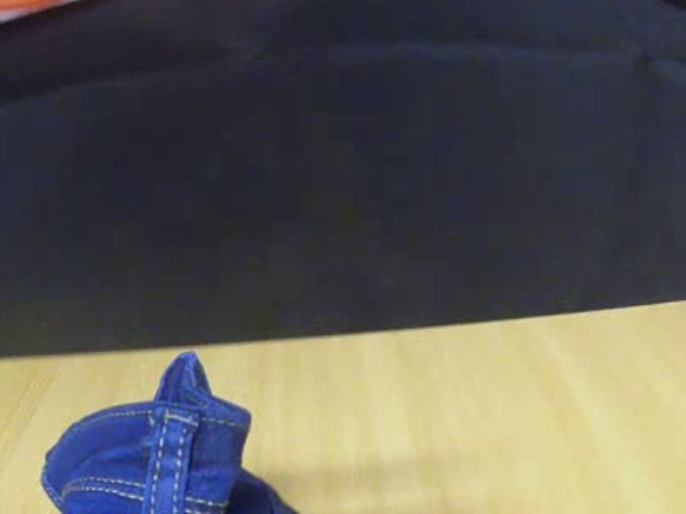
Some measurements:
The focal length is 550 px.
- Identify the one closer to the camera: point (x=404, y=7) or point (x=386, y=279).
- point (x=404, y=7)
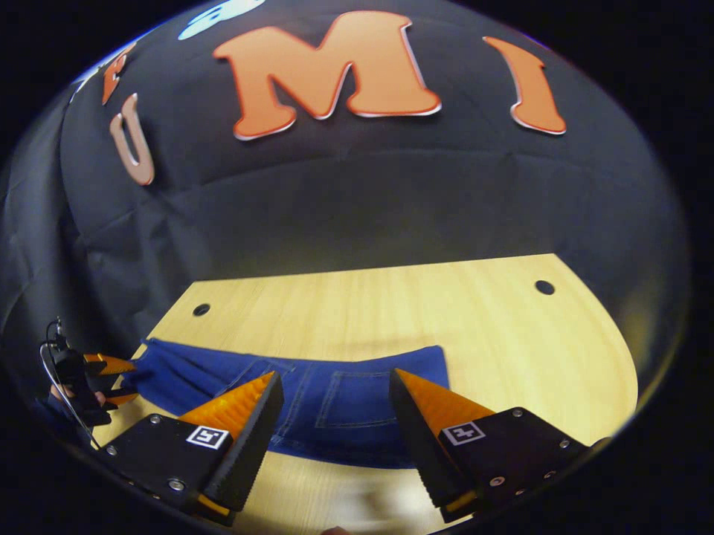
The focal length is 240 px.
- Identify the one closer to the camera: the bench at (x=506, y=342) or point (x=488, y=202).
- the bench at (x=506, y=342)
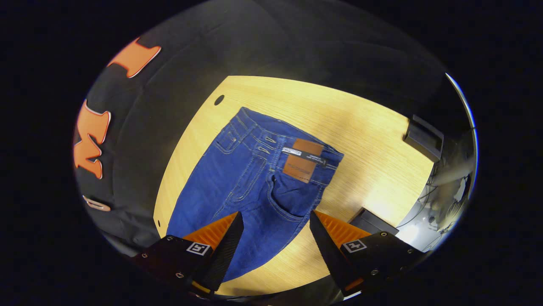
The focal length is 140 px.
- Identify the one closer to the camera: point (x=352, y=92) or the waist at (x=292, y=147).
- the waist at (x=292, y=147)
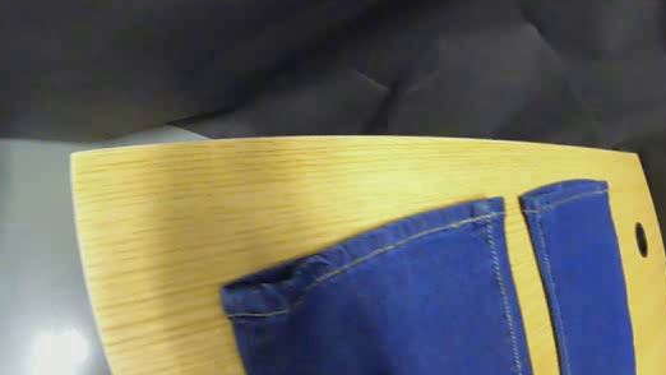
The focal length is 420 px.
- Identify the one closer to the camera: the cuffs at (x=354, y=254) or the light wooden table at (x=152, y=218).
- the light wooden table
